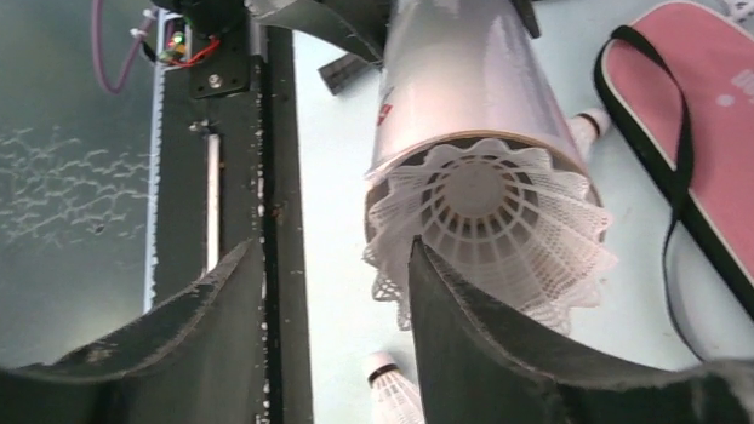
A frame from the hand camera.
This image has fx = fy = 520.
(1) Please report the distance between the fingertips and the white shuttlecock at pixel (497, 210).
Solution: About 5.6 cm straight-line.
